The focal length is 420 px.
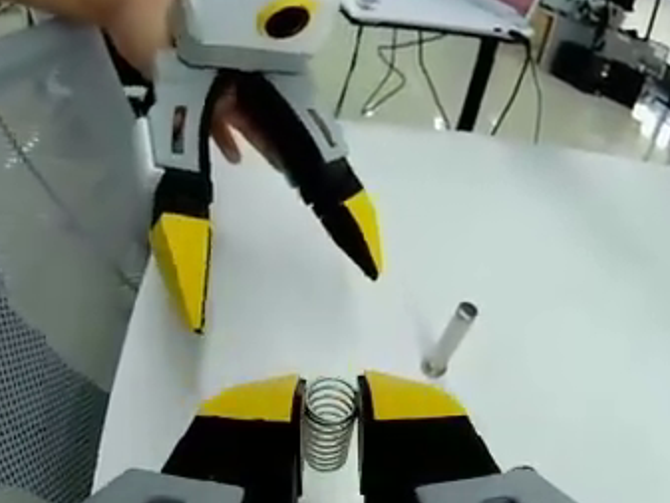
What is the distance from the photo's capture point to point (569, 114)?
3.305 meters

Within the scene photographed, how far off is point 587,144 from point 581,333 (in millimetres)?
3192

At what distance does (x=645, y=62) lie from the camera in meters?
3.660

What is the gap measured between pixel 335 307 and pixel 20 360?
203 millimetres

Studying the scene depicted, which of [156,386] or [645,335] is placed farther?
[645,335]

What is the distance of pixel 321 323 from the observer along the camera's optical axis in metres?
0.273

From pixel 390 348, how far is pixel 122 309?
188mm

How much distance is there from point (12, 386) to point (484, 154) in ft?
1.759

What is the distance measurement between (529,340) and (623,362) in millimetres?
91

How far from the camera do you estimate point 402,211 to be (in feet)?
1.255

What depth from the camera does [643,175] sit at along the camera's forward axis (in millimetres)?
564

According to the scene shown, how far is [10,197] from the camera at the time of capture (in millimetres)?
193

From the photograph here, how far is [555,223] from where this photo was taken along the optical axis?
0.411 m

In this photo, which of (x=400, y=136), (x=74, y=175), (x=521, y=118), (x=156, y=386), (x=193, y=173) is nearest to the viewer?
(x=193, y=173)

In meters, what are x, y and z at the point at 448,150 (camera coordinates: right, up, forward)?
(0.142, 0.123, 0.500)

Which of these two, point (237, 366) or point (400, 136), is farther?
point (400, 136)

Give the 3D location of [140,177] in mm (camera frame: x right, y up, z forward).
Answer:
(-161, 58, 319)

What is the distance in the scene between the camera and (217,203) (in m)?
0.351

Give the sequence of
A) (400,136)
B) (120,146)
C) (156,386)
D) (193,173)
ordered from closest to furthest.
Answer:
(193,173)
(156,386)
(120,146)
(400,136)

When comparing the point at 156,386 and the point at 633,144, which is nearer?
the point at 156,386

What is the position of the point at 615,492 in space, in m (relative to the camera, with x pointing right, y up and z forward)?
(0.176, -0.159, 0.190)

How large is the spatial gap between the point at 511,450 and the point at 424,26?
1.508 feet

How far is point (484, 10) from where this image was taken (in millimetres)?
539
